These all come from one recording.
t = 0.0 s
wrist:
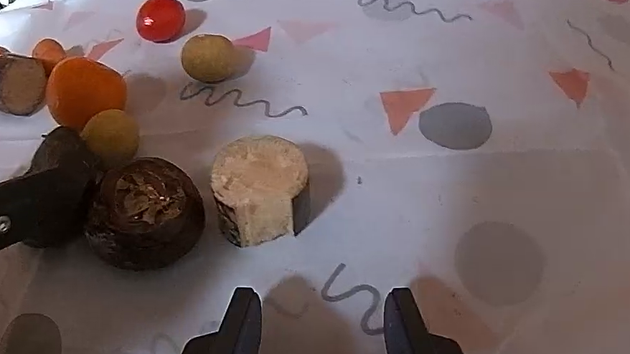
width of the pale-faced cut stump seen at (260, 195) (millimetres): 30
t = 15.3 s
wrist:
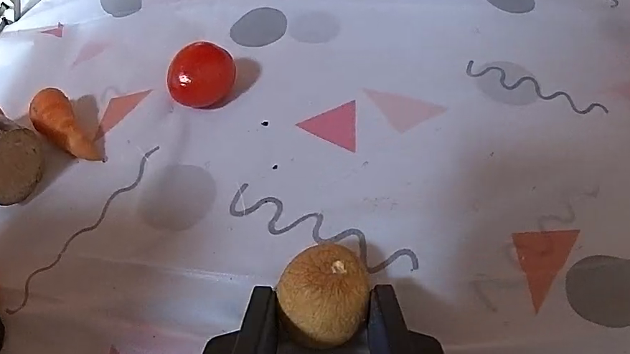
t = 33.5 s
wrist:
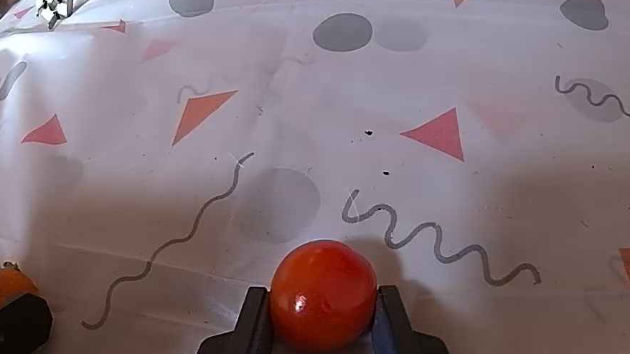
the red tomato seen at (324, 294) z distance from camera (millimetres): 107
